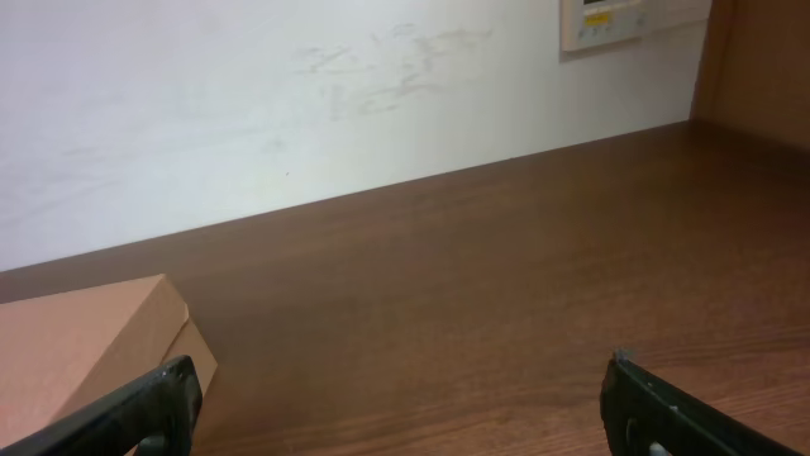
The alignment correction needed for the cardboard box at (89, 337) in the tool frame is 0.190 m to the left and 0.093 m down.
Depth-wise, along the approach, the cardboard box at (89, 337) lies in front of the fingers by 0.124 m.
